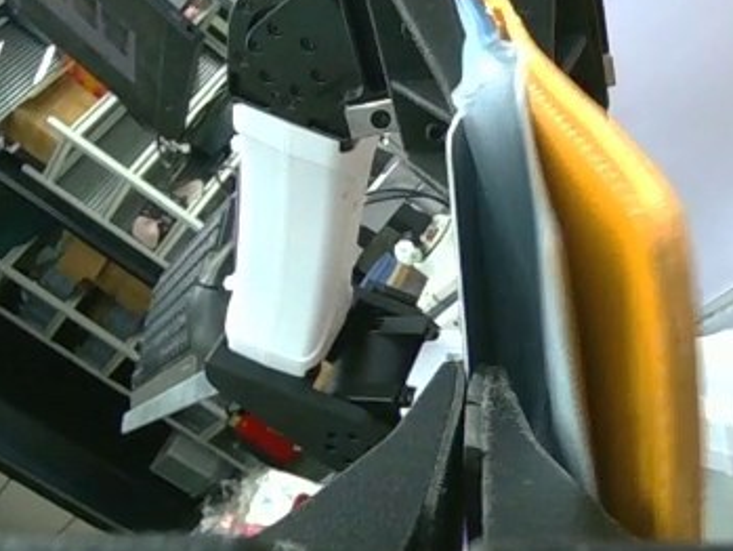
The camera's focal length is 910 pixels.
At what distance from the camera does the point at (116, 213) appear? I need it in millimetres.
Depth: 4509 mm.
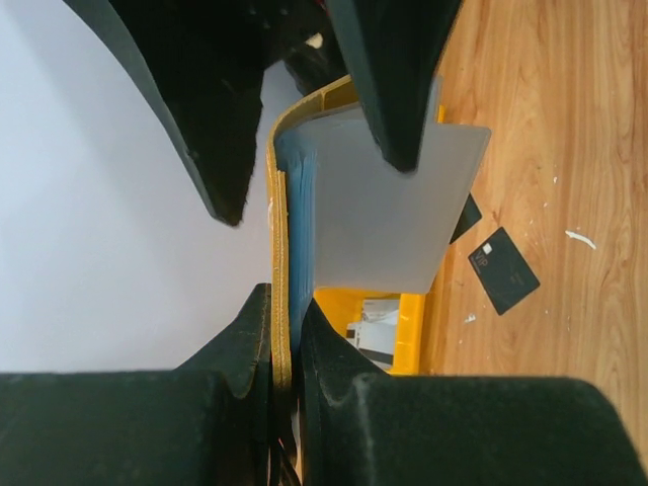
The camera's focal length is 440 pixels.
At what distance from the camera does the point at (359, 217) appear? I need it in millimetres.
Depth: 162 mm.
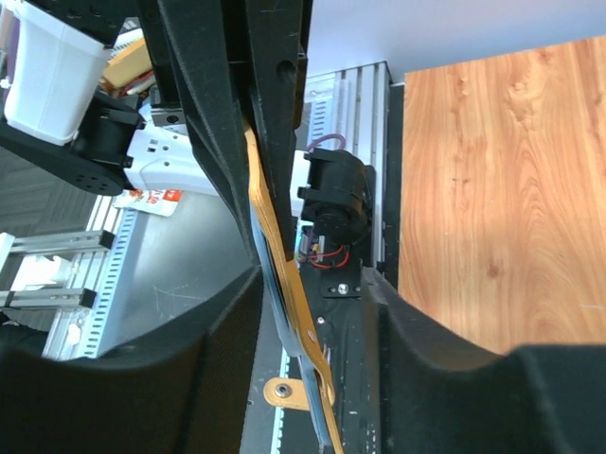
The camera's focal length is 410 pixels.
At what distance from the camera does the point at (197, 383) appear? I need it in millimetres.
Depth: 73 mm.
